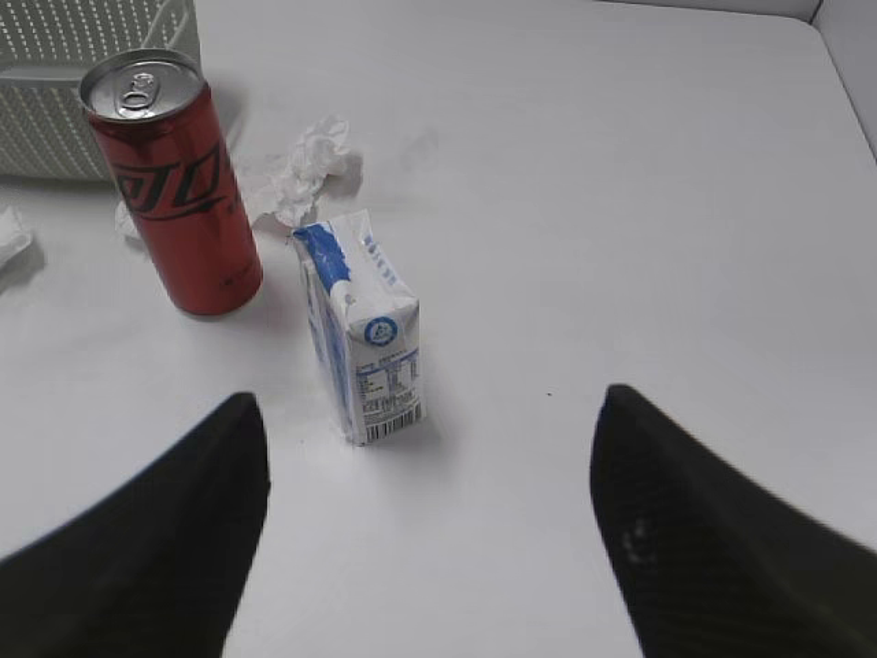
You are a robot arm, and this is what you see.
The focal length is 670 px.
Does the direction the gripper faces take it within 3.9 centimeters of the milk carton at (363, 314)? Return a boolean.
false
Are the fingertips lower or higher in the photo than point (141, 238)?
lower
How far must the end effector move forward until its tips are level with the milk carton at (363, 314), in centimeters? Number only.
14.9
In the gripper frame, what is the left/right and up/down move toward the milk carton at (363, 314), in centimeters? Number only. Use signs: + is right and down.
(-2.6, 4.4)
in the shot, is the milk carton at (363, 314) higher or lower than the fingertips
higher
